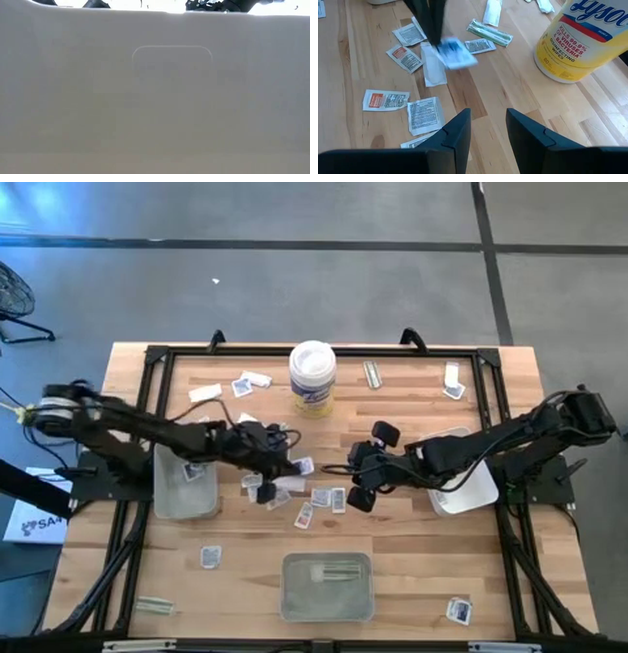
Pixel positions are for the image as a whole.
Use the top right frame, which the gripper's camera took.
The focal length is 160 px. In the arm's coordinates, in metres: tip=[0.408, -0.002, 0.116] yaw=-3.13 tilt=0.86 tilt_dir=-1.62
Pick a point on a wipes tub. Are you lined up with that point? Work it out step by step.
Wipes tub: pixel (582, 36)
Going straight down, the gripper lands at: (477, 142)
Offset right in the image ≈ 0.128 m
Offset up in the image ≈ 0.116 m
Image right, in the arm's axes = (cos(yaw), sin(yaw)) = (cos(-3.13), sin(-3.13)) = (-1.000, -0.012)
Image up, in the arm's axes = (-sin(yaw), cos(yaw)) = (0.012, -1.000)
Move = offset right × image right + offset up × image up = 0.128 × (-1.000, -0.012) + 0.116 × (0.012, -1.000) = (-0.127, -0.118) m
Target = tip + move = (0.408, -0.002) + (-0.127, -0.118) = (0.281, -0.120) m
Length of the move = √((-0.127)² + (-0.118)²) = 0.173 m
Lined up (within 0.02 m)? 0.173 ≥ 0.02, so no
